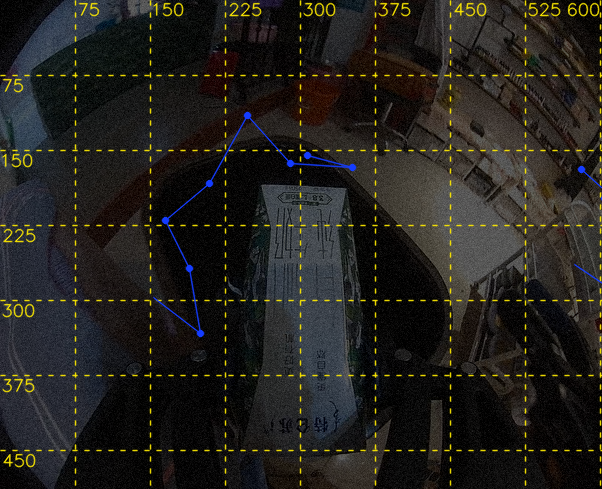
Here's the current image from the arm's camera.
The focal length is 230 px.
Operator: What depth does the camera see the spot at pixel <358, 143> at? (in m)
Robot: The picture puts the spot at pixel <358, 143> at a depth of 1.330 meters.
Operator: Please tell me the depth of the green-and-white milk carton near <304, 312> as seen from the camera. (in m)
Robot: Relative to the camera, the green-and-white milk carton near <304, 312> sits at a depth of 0.080 meters.
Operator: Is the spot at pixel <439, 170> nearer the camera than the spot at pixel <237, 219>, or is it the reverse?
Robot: From the camera's viewpoint, the closer of the spot at pixel <439, 170> and the spot at pixel <237, 219> is the spot at pixel <237, 219>.
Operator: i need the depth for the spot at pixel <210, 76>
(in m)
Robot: Relative to the camera, the spot at pixel <210, 76> sits at a depth of 1.010 meters.
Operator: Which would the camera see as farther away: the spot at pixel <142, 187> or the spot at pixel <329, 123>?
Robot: Of the spot at pixel <142, 187> and the spot at pixel <329, 123>, the more distant from the viewpoint is the spot at pixel <329, 123>.
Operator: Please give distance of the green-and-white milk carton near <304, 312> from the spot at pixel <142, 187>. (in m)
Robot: The spot at pixel <142, 187> lies at a distance from the green-and-white milk carton near <304, 312> of about 1.053 meters.
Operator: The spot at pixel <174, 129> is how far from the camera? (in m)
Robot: The depth of the spot at pixel <174, 129> is 0.927 meters.
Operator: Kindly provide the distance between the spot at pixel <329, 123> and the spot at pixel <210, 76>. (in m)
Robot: The distance from the spot at pixel <329, 123> to the spot at pixel <210, 76> is 0.852 meters.
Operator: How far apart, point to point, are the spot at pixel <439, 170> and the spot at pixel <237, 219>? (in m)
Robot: The estimated distance from the spot at pixel <237, 219> to the spot at pixel <439, 170> is 1.655 meters.
